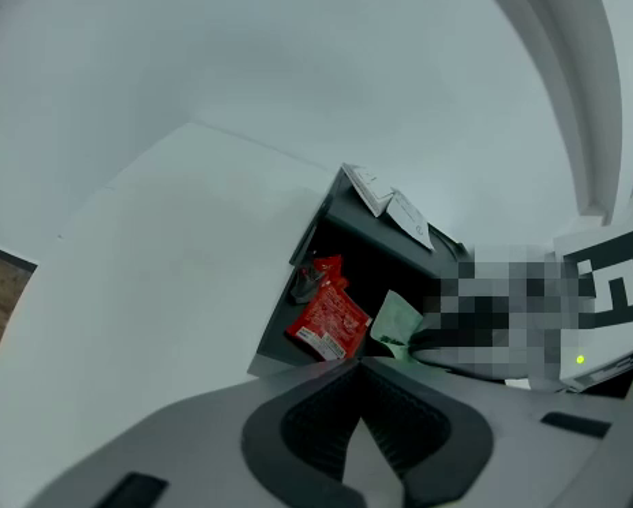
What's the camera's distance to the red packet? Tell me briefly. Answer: About 6.9in from the camera.
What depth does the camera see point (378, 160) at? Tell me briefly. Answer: 18.0in from the camera.
